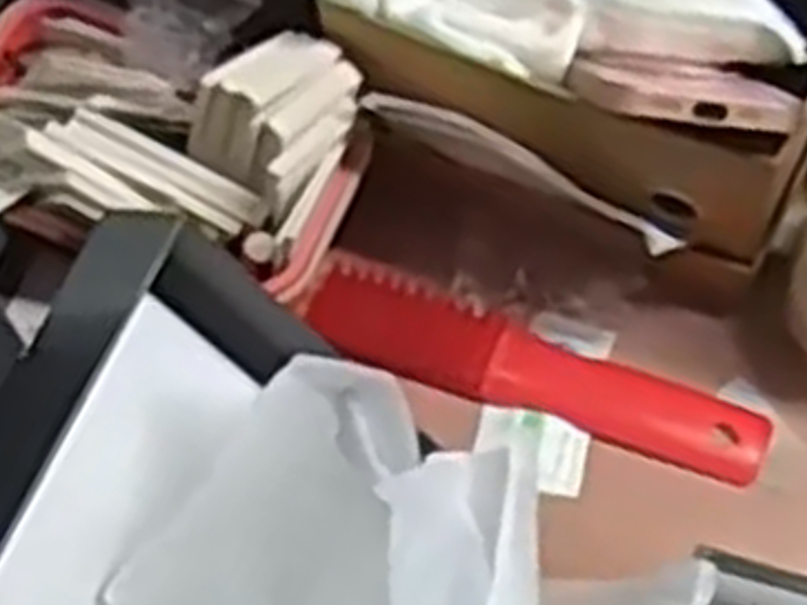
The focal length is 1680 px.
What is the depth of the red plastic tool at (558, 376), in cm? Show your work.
Edge pixels: (311, 291), (762, 465)
Actual size across the view ~ 19.6 cm
Size in pixels = sqrt((762 - 311)**2 + (465 - 291)**2) = 483 px
Depth = focal length * actual size / size in pixels = 1680 * 19.6 / 483 = 68.2 cm
